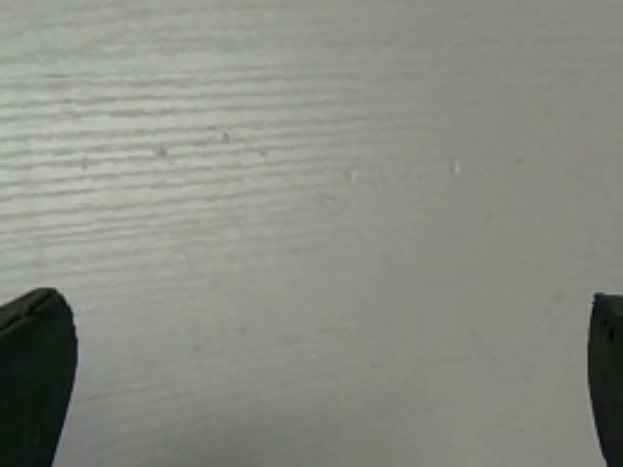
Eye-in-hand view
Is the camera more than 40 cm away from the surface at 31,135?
Nope.

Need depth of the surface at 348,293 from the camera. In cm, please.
~27.6 cm.

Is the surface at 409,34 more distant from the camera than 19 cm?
Yep.

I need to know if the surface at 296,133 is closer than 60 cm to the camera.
Yep.

